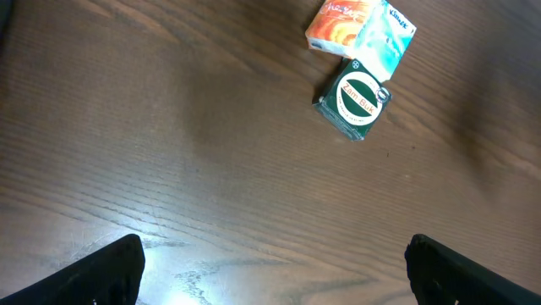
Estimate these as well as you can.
[INFO] range the table located at (253, 211) to the spot at (122, 23): 8.5 inches
[INFO] est. distance the spot at (344, 75) to the spot at (165, 36): 7.1 inches
[INFO] the table located at (253, 211) camera depth: 11.1 inches
[INFO] the spot at (463, 102) range from camera: 14.0 inches
[INFO] the spot at (463, 102) ↔ the spot at (244, 107) distance: 11.4 inches
[INFO] z offset the spot at (515, 79) from the spot at (122, 23): 5.2 inches
